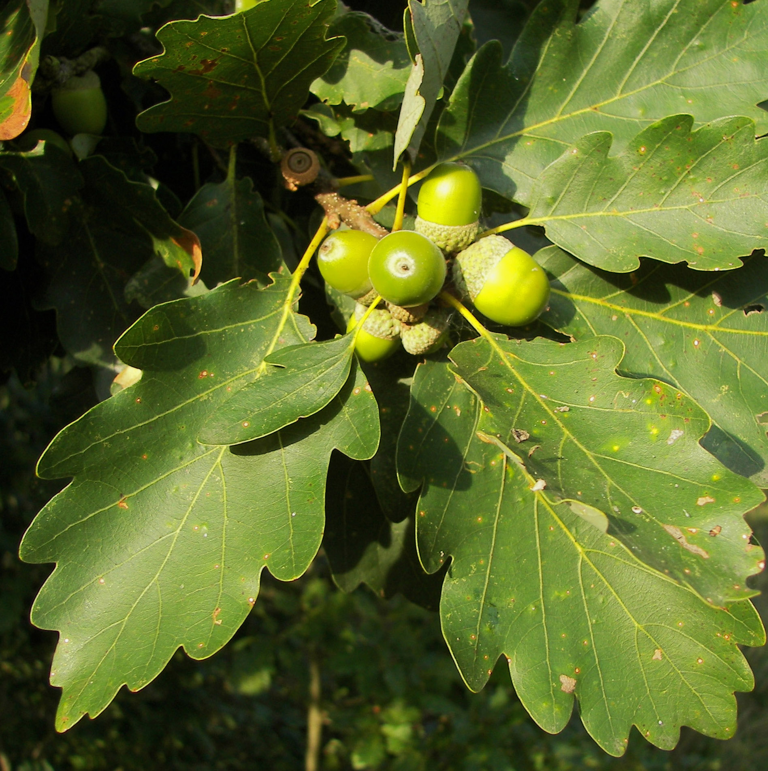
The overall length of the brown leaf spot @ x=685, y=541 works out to 10 mm.
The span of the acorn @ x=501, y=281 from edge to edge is 15 mm.
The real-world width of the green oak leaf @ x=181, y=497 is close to 56 mm.
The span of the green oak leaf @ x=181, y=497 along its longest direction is 101 mm.
